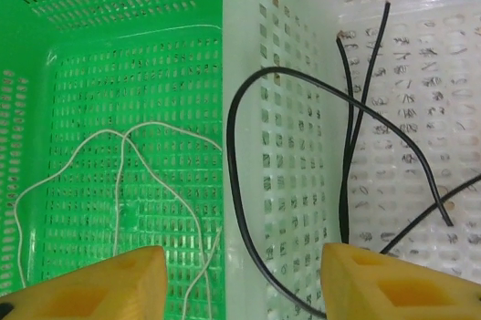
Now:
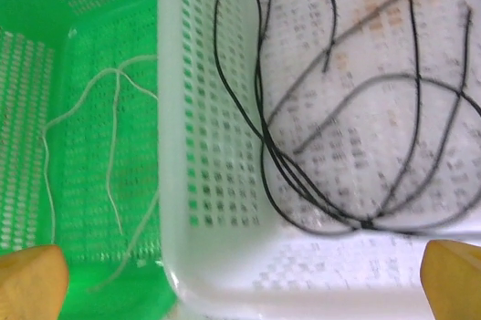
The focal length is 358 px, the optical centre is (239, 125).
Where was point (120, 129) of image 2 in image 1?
[123, 219]
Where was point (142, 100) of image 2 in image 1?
[154, 189]
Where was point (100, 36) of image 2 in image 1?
[95, 69]
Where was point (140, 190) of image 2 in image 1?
hidden
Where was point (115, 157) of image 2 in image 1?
[114, 257]
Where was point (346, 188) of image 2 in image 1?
out of view
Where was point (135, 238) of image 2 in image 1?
out of view
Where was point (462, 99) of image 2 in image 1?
out of view
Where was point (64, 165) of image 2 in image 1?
[43, 249]
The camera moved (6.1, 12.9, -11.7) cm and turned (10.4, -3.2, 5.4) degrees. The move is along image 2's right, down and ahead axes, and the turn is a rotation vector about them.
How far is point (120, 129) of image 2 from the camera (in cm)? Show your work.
In image 1: (123, 219)
Lens distortion: small
With the camera's turn undone = (123, 219) rotated by (-10.4, 3.2, -5.4) degrees = (150, 301)
Parallax in y = 301 − 129 = 172 px
Pixels from centre = 301 − 125 = 176 px
Depth = (focal length × move down − pixels from centre × move ahead) / parallax = (358 × 12.9 − 176 × (-11.7)) / 172 = (4618.2 − (-2059.2)) / 172 = 6677.4 / 172 = 38.8 cm
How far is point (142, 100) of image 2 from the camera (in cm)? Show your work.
In image 1: (154, 189)
Lens distortion: small
With the camera's turn undone = (154, 189) rotated by (-10.4, 3.2, -5.4) degrees = (181, 265)
Parallax in y = 265 − 100 = 165 px
Pixels from centre = 265 − 125 = 140 px
Depth = (focal length × move down − pixels from centre × move ahead) / parallax = (358 × 12.9 − 140 × (-11.7)) / 165 = (4618.2 − (-1638)) / 165 = 6256.2 / 165 = 37.9 cm
